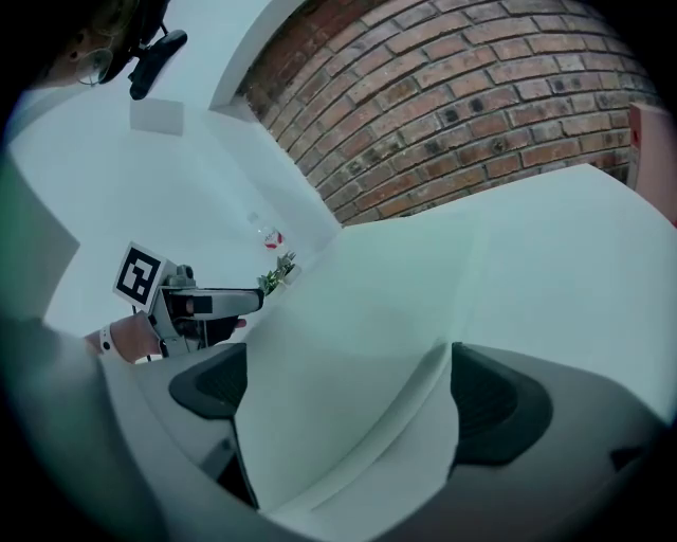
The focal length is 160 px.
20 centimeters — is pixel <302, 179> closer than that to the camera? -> no
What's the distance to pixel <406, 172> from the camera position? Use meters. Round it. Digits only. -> 0.43
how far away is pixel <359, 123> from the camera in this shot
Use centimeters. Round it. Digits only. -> 38
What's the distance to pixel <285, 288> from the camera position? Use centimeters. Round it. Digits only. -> 40
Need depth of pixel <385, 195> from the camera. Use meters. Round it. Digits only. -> 0.51
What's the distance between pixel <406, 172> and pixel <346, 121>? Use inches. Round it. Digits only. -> 9
